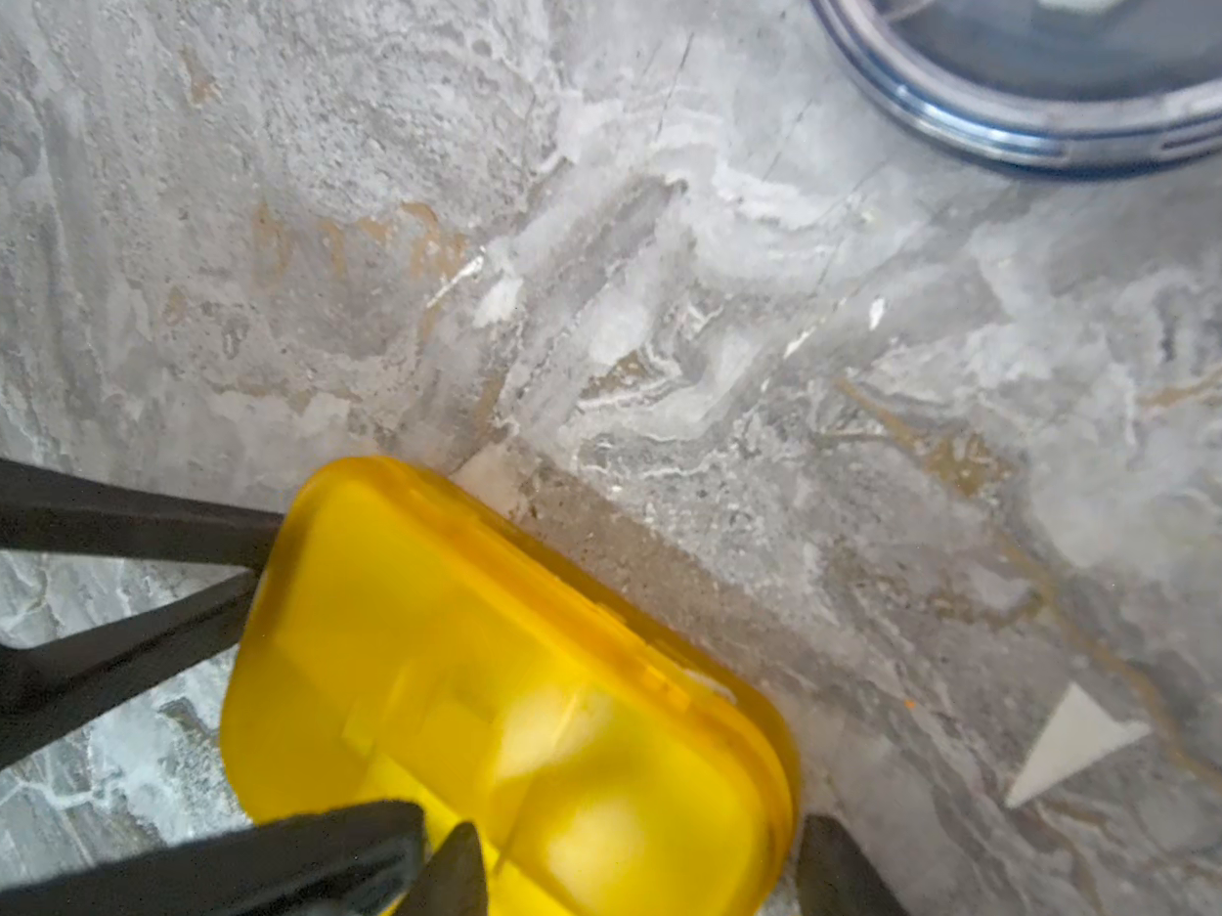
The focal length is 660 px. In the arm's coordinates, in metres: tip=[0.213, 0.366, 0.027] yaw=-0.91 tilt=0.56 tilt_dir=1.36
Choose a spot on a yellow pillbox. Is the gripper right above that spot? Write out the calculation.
Yellow pillbox: at (526, 720)
Where the gripper would land: (658, 860)
Error right in the picture ≈ -0.021 m
Error up in the picture ≈ 0.017 m
Picture right, in the arm's axes = (cos(yaw), sin(yaw)) = (cos(-0.91), sin(-0.91)) = (0.614, -0.790)
Picture up, in the arm's axes = (-sin(yaw), cos(yaw)) = (0.790, 0.614)
Move = error right × picture right + error up × picture up = -0.021 × (0.614, -0.790) + 0.017 × (0.790, 0.614) = (0.001, 0.027) m
New position = tip + move = (0.213, 0.366) + (0.001, 0.027) = (0.214, 0.393) m
Distance to move = √(0.001² + 0.027²) = 0.027 m
Lined up (within 0.02 m)? 0.027 ≥ 0.02, so no
